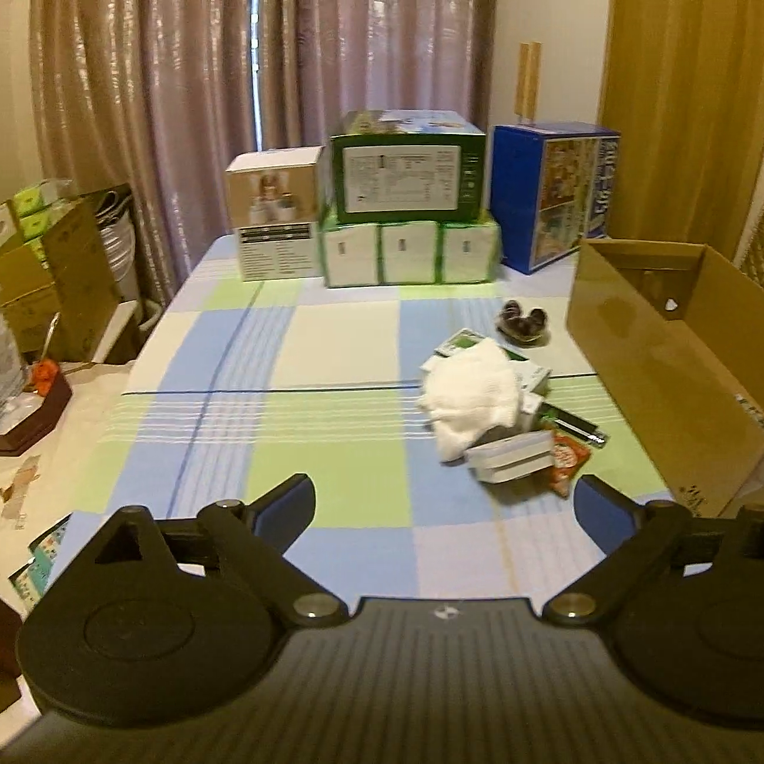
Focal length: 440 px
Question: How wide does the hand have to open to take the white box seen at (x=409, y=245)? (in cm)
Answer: 7.8 cm

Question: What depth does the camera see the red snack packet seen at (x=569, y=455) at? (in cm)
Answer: 38.9 cm

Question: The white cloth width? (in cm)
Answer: 8.5 cm

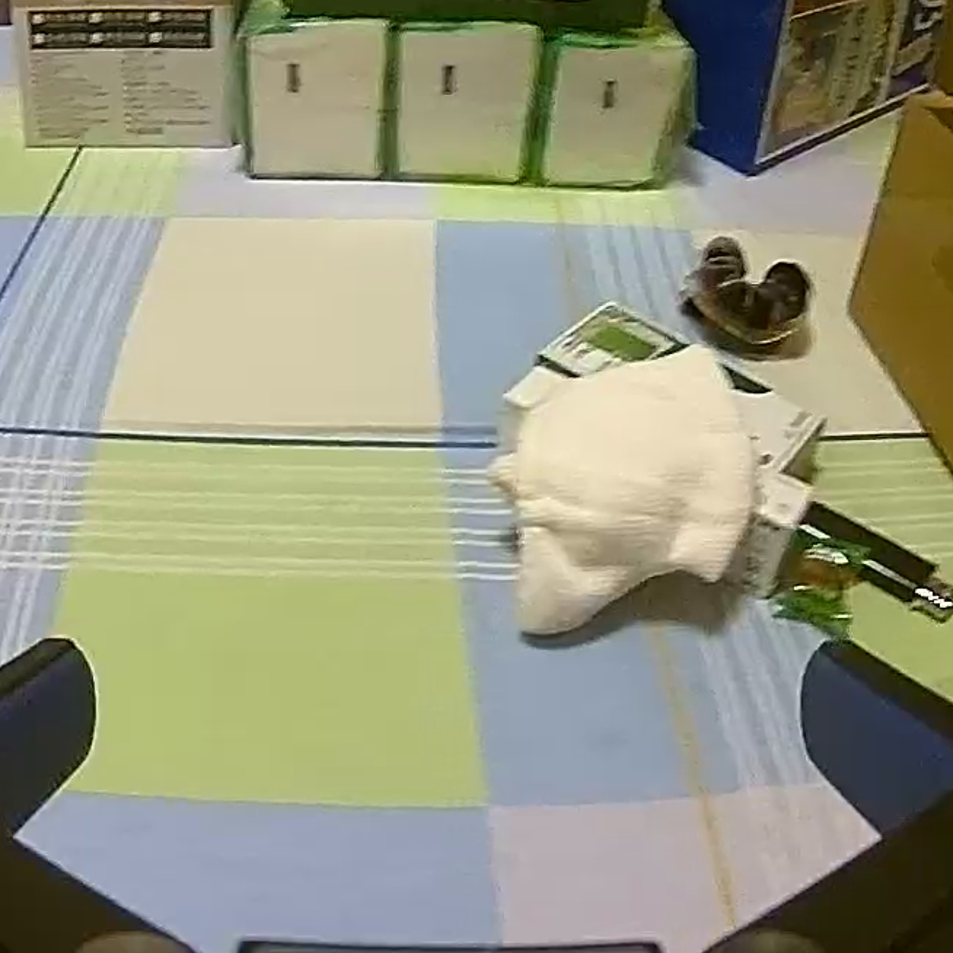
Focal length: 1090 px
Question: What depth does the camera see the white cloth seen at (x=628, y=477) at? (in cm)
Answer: 36.9 cm

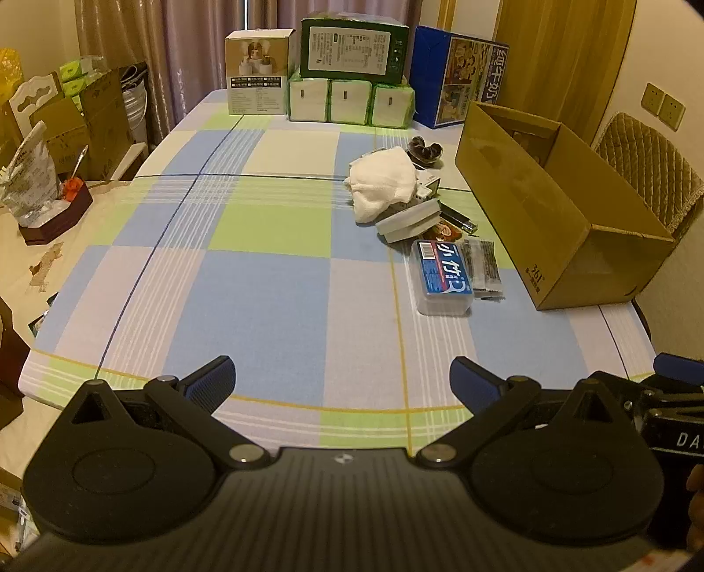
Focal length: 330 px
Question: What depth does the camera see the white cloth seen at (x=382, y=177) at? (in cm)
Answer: 39.8 cm

